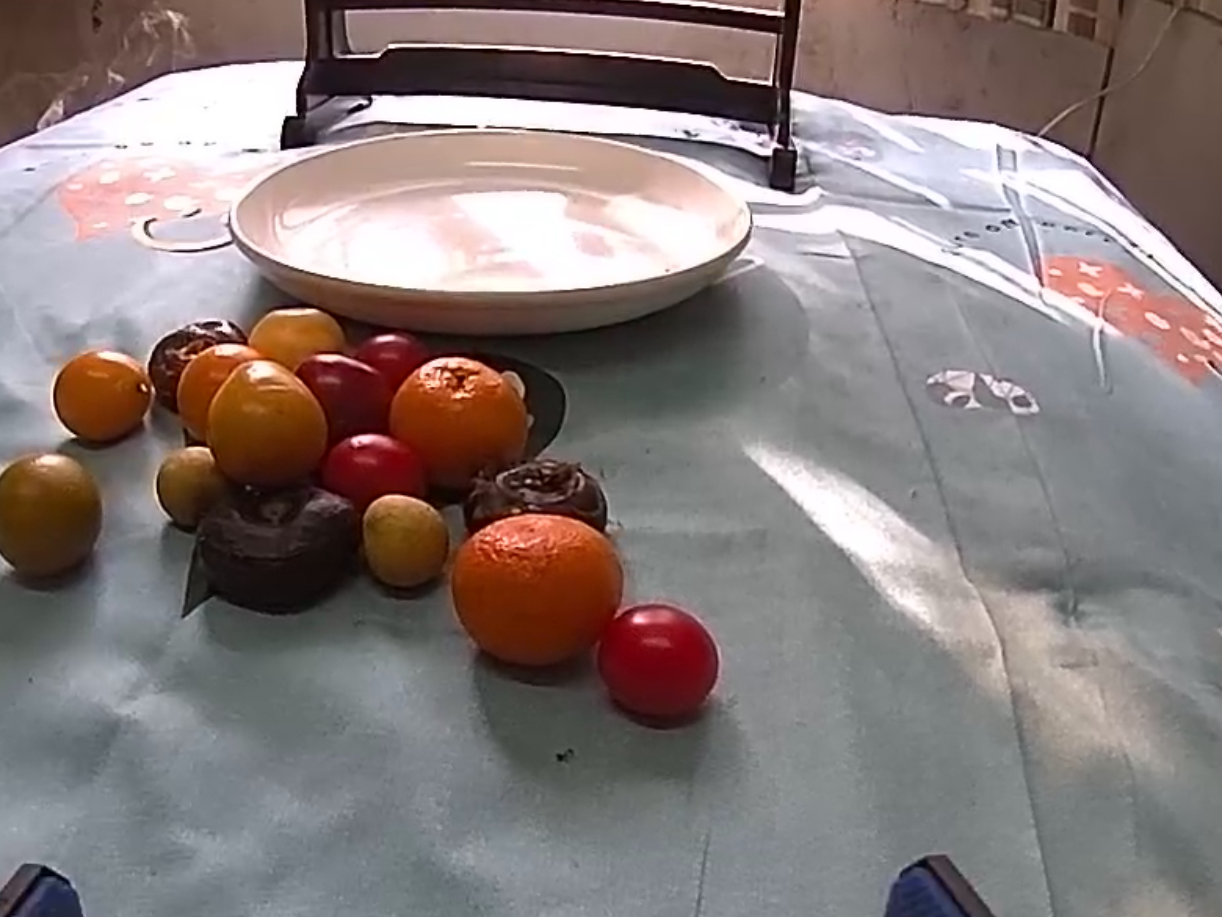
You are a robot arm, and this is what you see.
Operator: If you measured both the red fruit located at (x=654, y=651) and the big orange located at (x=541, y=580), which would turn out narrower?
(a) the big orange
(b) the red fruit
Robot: b
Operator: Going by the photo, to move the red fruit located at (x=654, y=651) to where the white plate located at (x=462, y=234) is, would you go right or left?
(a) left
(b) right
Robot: a
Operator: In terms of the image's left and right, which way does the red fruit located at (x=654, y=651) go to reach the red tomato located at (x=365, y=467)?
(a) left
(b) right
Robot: a
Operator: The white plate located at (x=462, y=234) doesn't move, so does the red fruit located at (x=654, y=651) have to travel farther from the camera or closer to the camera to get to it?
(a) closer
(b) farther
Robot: b
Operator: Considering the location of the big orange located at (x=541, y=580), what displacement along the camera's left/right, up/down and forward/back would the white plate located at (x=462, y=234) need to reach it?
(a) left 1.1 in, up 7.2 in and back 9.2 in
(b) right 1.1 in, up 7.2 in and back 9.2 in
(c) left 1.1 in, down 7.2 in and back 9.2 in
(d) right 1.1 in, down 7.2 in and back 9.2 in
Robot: d
